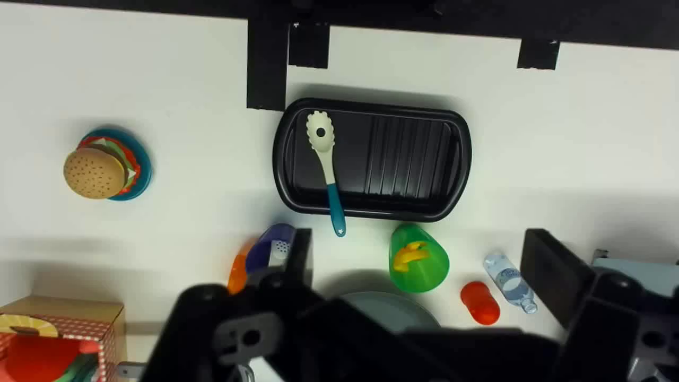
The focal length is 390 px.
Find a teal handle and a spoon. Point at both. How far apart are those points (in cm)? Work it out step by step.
Teal handle: pixel (333, 195), depth ≈ 50.8 cm
Spoon: pixel (319, 123), depth ≈ 50.4 cm
Gap across the image ≈ 9.5 cm
Depth gap = 50.8 − 50.4 = 0.4 cm
Distance = √(gap across the image² + depth gap²) = √(9.5² + 0.4²) = 9.5 cm
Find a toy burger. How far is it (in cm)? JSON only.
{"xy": [107, 166], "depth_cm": 46.5}
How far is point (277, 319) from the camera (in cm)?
10.6
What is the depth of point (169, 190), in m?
0.540
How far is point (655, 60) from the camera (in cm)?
49.8
